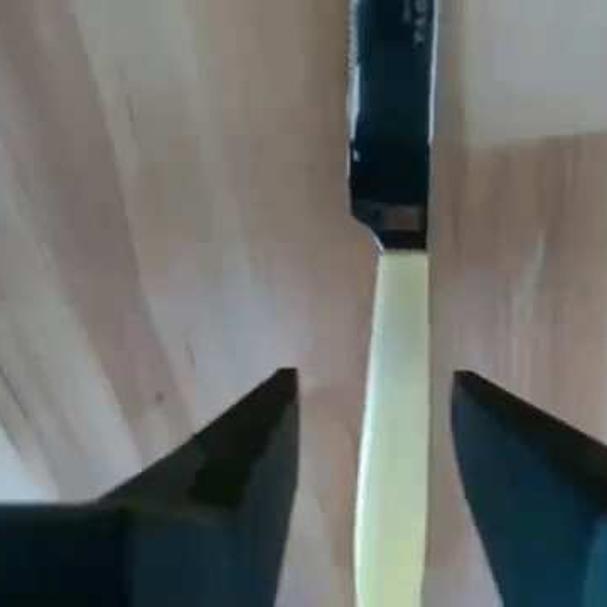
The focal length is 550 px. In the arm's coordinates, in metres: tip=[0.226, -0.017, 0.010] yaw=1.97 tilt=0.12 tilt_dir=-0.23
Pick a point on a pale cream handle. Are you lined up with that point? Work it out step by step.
Pale cream handle: at (393, 388)
Spot straight below the gripper: (380, 380)
Gap right in the picture ≈ 0.003 m
Gap up in the picture ≈ -0.001 m
Picture right, in the arm's axes = (cos(yaw), sin(yaw)) = (cos(1.97), sin(1.97)) = (-0.389, 0.921)
Picture up, in the arm's axes = (-sin(yaw), cos(yaw)) = (-0.921, -0.389)
Move = gap right * picture right + gap up * picture up = 0.003 * (-0.389, 0.921) + (-0.001) * (-0.921, -0.389) = (0.000, 0.003) m
Target = tip + move = (0.226, -0.017) + (0.000, 0.003) = (0.226, -0.014) m
Length of the move = sqrt(0.000^2 + 0.003^2) = 0.003 m
Lined up (within 0.02 m)? 0.003 < 0.02, so yes
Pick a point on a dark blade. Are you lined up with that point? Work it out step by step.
Dark blade: at (392, 152)
Spot straight below the gripper: (380, 380)
Gap right in the picture ≈ 0.001 m
Gap up in the picture ≈ 0.045 m
Picture right, in the arm's axes = (cos(yaw), sin(yaw)) = (cos(1.97), sin(1.97)) = (-0.389, 0.921)
Picture up, in the arm's axes = (-sin(yaw), cos(yaw)) = (-0.921, -0.389)
Move = gap right * picture right + gap up * picture up = 0.001 * (-0.389, 0.921) + 0.045 * (-0.921, -0.389) = (-0.042, -0.017) m
Target = tip + move = (0.226, -0.017) + (-0.042, -0.017) = (0.184, -0.034) m
Length of the move = sqrt((-0.042)^2 + (-0.017)^2) = 0.045 m
Lined up (within 0.02 m)? 0.045 >= 0.02, so no
